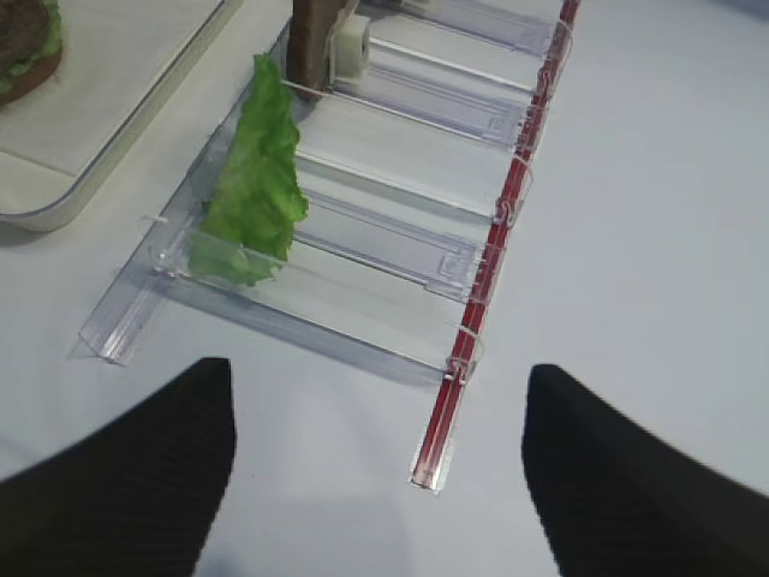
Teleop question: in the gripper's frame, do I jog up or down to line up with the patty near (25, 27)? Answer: up
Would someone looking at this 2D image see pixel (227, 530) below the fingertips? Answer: yes
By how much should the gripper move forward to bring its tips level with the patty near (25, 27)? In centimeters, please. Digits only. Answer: 27.5
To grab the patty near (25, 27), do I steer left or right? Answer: left
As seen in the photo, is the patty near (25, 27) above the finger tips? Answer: yes
